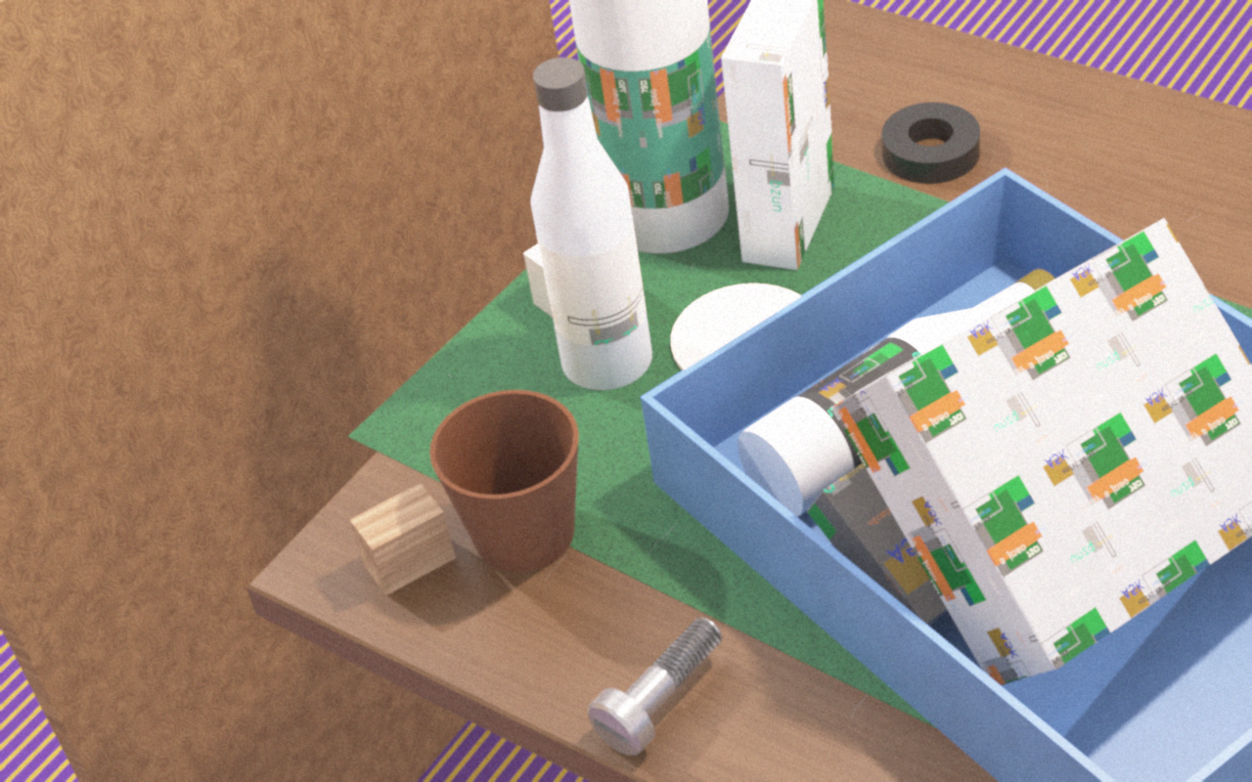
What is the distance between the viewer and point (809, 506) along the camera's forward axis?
124.9 cm

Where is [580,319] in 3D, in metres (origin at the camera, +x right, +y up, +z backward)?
(-0.029, 0.045, -1.329)

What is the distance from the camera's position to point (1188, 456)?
114.8 cm

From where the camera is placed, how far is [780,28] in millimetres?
1339

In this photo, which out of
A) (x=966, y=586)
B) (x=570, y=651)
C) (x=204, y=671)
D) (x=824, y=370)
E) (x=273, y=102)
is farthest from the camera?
(x=204, y=671)

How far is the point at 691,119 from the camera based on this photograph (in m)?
1.391

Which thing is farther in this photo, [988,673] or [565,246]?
[565,246]

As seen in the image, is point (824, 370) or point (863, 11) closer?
point (824, 370)

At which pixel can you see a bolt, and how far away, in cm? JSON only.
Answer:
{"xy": [650, 690], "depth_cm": 116.1}

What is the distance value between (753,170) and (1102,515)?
37.9 centimetres

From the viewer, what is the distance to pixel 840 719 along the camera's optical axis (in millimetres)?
1166

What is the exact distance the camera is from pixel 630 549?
1.271m

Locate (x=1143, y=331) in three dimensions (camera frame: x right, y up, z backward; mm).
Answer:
(284, 32, -1161)

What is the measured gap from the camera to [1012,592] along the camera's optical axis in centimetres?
108.1

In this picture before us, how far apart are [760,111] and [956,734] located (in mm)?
428

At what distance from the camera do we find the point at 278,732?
1893mm

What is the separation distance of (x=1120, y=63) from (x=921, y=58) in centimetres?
133.7

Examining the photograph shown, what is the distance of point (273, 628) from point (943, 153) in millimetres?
737
